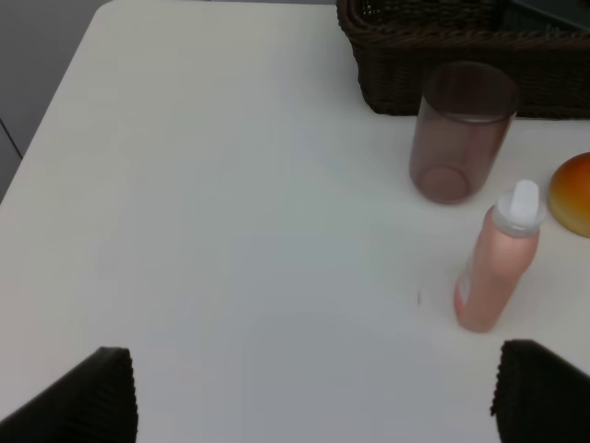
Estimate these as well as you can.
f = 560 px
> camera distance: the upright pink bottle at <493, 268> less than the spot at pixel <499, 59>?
yes
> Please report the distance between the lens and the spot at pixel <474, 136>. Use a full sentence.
The estimated depth of the spot at pixel <474, 136> from the camera is 397 mm.
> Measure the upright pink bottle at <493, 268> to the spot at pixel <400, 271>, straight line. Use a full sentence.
The vector from the upright pink bottle at <493, 268> to the spot at pixel <400, 271> has a length of 101 mm.
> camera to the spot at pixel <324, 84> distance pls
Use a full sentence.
The z-distance from the camera to the spot at pixel <324, 84> is 557 mm.
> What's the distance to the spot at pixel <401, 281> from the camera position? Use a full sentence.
Seen from the camera, the spot at pixel <401, 281> lies at a depth of 428 mm.
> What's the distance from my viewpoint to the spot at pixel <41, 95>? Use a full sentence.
The range from the camera to the spot at pixel <41, 95> is 812 mm.
